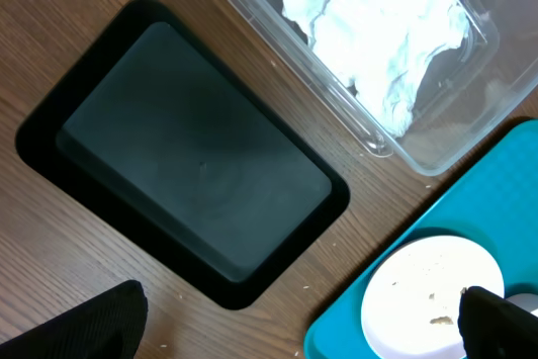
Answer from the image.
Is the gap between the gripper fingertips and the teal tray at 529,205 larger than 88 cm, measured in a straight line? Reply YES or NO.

NO

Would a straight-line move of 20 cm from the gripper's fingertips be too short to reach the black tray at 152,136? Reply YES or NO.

YES

